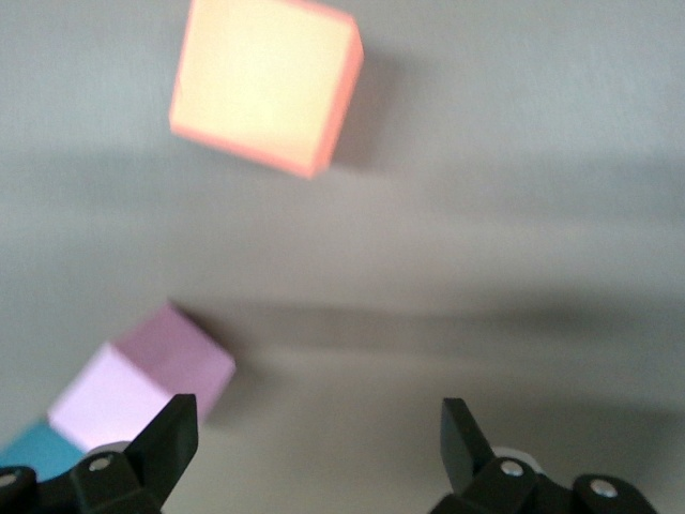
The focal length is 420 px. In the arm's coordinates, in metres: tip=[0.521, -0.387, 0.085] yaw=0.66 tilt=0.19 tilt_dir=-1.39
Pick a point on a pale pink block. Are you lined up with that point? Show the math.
Pale pink block: at (179, 358)
Spot straight below the gripper: (341, 327)
Offset right in the picture ~ -0.088 m
Offset up in the picture ~ -0.008 m
Picture right, in the arm's axes = (cos(yaw), sin(yaw)) = (cos(0.66), sin(0.66)) = (0.790, 0.613)
Picture up, in the arm's axes = (-sin(yaw), cos(yaw)) = (-0.613, 0.790)
Move = offset right * picture right + offset up * picture up = -0.088 * (0.790, 0.613) + (-0.008) * (-0.613, 0.790) = (-0.065, -0.060) m
Target = tip + move = (0.521, -0.387) + (-0.065, -0.060) = (0.456, -0.447) m
Distance to move = sqrt((-0.065)**2 + (-0.060)**2) = 0.088 m
Lined up (within 0.02 m)? 0.088 >= 0.02, so no
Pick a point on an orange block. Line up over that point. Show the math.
Orange block: at (270, 69)
Spot straight below the gripper: (341, 327)
Offset right in the picture ~ -0.019 m
Offset up in the picture ~ 0.134 m
Picture right, in the arm's axes = (cos(yaw), sin(yaw)) = (cos(0.66), sin(0.66)) = (0.790, 0.613)
Picture up, in the arm's axes = (-sin(yaw), cos(yaw)) = (-0.613, 0.790)
Move = offset right * picture right + offset up * picture up = -0.019 * (0.790, 0.613) + 0.134 * (-0.613, 0.790) = (-0.097, 0.094) m
Target = tip + move = (0.521, -0.387) + (-0.097, 0.094) = (0.424, -0.293) m
Distance to move = sqrt((-0.097)**2 + 0.094**2) = 0.135 m
Lined up to begin with (within 0.02 m)? 0.135 >= 0.02, so no
